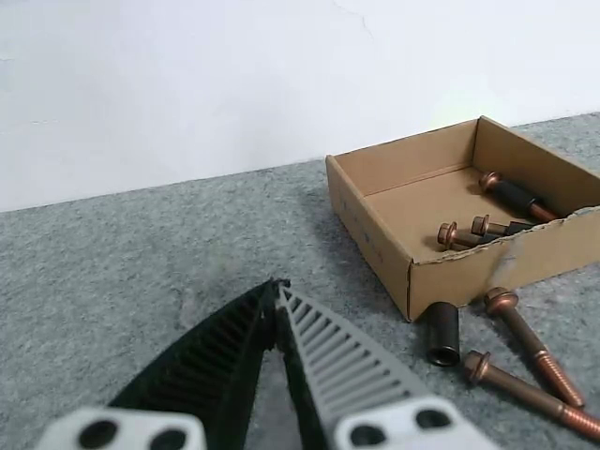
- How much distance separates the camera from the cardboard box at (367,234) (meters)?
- about 0.299 meters
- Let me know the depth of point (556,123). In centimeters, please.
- about 45.4 centimeters
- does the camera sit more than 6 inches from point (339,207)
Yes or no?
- yes
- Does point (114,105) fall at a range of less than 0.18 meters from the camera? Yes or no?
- no
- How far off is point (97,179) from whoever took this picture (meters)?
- about 0.470 meters
